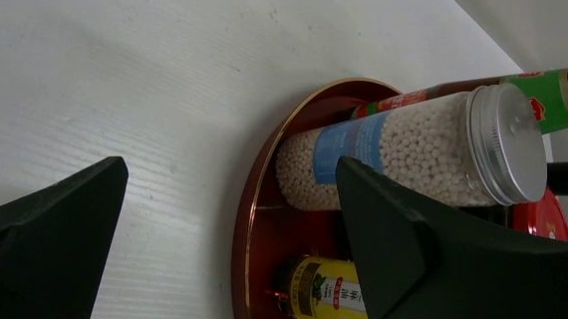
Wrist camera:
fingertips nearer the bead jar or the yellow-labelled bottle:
The bead jar.
